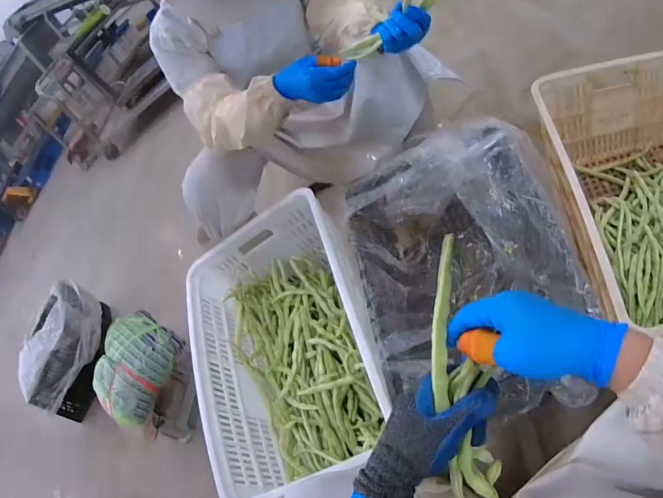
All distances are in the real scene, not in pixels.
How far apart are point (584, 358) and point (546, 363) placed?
30 millimetres

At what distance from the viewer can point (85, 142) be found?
3.519m

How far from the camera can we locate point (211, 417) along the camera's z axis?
0.827 m

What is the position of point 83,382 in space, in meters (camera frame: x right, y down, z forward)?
(-1.302, 0.627, 1.773)

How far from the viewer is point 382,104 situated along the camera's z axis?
948 millimetres

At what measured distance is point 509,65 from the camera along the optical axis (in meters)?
1.417

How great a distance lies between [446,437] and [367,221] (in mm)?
603

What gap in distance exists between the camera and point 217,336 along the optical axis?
3.397 feet

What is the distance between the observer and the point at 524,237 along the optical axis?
74.8 centimetres

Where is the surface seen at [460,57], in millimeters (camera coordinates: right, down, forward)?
(483, -785, 1522)

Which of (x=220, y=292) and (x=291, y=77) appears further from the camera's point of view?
(x=220, y=292)

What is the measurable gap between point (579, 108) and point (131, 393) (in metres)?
1.448

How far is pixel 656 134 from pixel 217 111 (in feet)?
3.652

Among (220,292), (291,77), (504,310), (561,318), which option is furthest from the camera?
(220,292)

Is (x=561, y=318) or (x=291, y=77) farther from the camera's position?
(x=291, y=77)

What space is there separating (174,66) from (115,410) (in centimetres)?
98.9

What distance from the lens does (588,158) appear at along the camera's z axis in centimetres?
95.0

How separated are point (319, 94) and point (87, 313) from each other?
1528mm

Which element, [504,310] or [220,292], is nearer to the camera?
[504,310]

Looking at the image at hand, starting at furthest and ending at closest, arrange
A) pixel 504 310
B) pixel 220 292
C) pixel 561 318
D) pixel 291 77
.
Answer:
pixel 220 292, pixel 291 77, pixel 504 310, pixel 561 318

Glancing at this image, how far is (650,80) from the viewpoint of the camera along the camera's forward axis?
725 mm

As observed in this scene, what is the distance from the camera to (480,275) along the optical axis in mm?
858

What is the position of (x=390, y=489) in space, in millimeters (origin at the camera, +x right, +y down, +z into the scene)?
(37, 194, 299)
